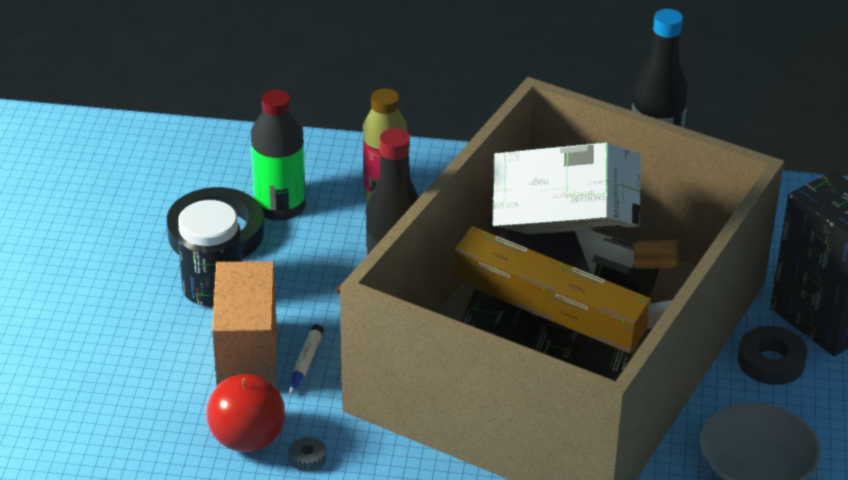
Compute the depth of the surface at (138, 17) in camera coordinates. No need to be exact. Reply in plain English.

The surface at (138, 17) sits about 374 centimeters away.

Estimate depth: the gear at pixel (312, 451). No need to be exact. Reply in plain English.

Maybe 204 centimeters.

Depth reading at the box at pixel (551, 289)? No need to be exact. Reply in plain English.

It's roughly 203 centimeters from the lens.

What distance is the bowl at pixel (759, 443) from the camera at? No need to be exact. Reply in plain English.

It's about 205 centimeters away.

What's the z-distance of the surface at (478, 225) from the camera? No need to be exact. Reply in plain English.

Roughly 223 centimeters from the viewpoint.

